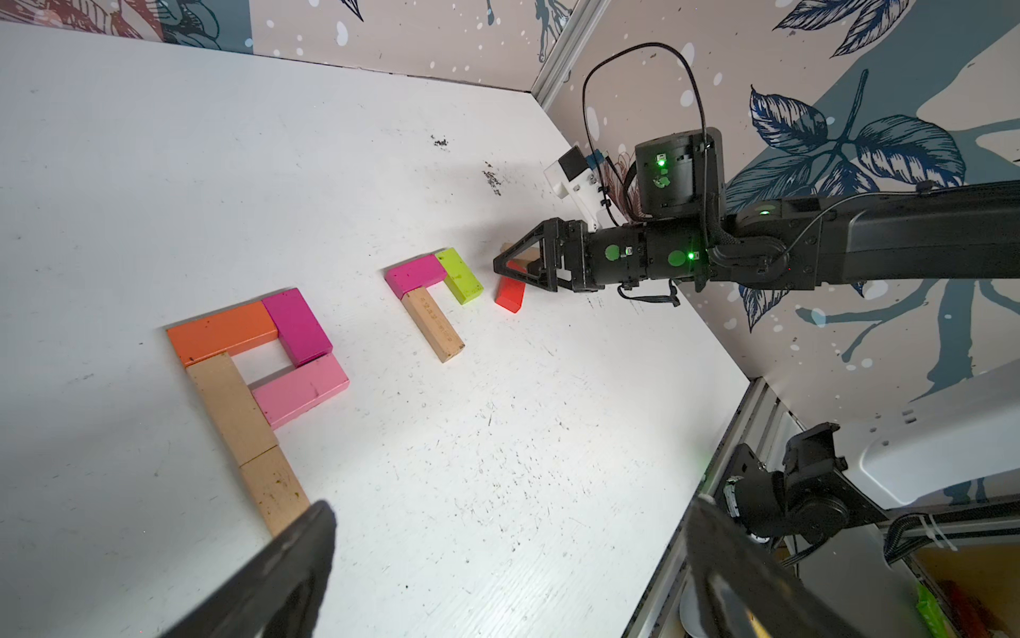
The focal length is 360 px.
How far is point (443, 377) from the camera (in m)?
0.351
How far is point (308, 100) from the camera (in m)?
0.444
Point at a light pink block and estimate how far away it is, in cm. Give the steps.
Pixel: (309, 384)
Edges: (291, 371), (312, 407)
Apparent size = sqrt((312 - 291)**2 + (407 - 371)**2) = 42 px
True size ~ 3.0 cm
Depth = focal length * true size / apparent size = 360 * 3.0 / 42 = 25.7 cm
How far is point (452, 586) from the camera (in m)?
0.269
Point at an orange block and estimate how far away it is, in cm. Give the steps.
Pixel: (239, 328)
Edges: (216, 314), (229, 353)
Apparent size = sqrt((229 - 216)**2 + (353 - 314)**2) = 41 px
True size ~ 3.0 cm
Depth = focal length * true size / apparent size = 360 * 3.0 / 41 = 26.3 cm
